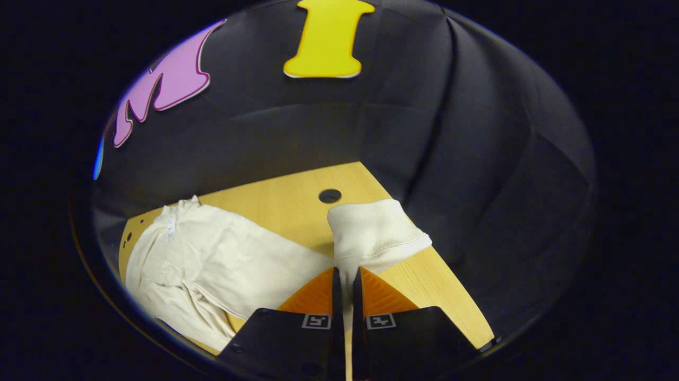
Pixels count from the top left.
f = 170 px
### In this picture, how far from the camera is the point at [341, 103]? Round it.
36cm

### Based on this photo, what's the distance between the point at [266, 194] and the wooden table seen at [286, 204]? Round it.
8cm

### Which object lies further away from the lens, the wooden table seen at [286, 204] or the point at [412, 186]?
the point at [412, 186]

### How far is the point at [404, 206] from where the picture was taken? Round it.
59cm

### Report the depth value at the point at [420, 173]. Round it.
50cm

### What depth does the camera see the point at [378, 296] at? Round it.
9cm

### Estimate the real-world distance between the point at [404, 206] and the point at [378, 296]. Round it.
55cm

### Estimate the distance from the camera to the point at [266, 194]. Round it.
42cm

